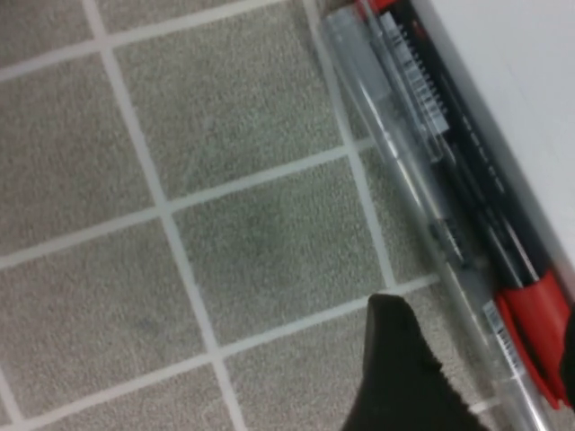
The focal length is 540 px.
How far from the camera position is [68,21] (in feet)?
0.39

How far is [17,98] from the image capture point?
120mm

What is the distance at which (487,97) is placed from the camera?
0.419 feet

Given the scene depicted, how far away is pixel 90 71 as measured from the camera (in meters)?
0.12

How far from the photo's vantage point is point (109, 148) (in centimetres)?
12.4

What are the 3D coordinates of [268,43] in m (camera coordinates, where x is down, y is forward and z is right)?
(-0.042, 0.127, -0.003)

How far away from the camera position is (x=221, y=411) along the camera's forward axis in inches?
5.35

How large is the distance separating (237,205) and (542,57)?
0.260 ft

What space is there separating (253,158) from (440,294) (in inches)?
2.33

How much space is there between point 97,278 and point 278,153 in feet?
0.17

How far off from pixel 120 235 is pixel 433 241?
0.07m

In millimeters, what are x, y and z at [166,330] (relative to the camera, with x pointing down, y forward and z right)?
(26, 131, -28)

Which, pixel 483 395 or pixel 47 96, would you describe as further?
pixel 483 395

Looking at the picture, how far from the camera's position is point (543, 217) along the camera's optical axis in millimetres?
132

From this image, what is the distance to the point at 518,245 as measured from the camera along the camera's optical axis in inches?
5.21

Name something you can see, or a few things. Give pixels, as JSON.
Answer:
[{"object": "slim clear-grey pen", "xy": [422, 206]}]
